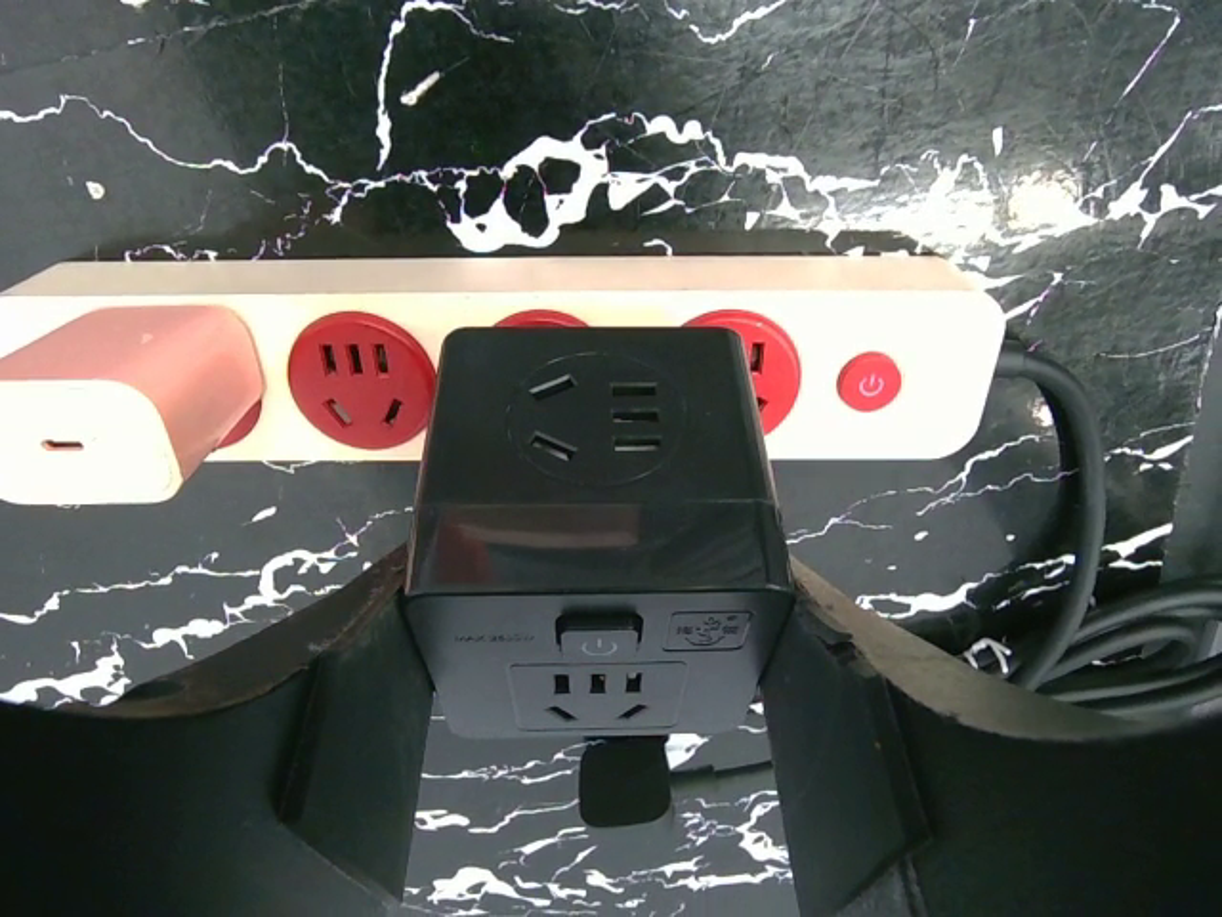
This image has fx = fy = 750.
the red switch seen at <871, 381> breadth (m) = 0.015
